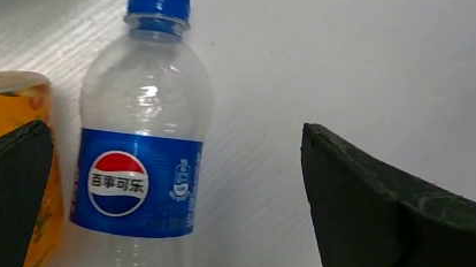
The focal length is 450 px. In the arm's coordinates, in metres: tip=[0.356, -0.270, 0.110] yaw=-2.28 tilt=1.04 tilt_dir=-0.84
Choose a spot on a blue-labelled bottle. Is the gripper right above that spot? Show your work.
Blue-labelled bottle: at (146, 90)
Spot straight below the gripper: (158, 135)
Offset right in the image ≈ -0.004 m
Offset up in the image ≈ 0.020 m
Image right, in the arm's axes = (cos(yaw), sin(yaw)) = (cos(-2.28), sin(-2.28)) = (-0.651, -0.759)
Image up, in the arm's axes = (-sin(yaw), cos(yaw)) = (0.759, -0.651)
Move = offset right × image right + offset up × image up = -0.004 × (-0.651, -0.759) + 0.020 × (0.759, -0.651) = (0.018, -0.010) m
Goal = tip + move = (0.356, -0.270) + (0.018, -0.010) = (0.374, -0.280) m
Distance to move = √(0.018² + (-0.010)²) = 0.021 m
Lined up (within 0.02 m)? 0.021 ≥ 0.02, so no
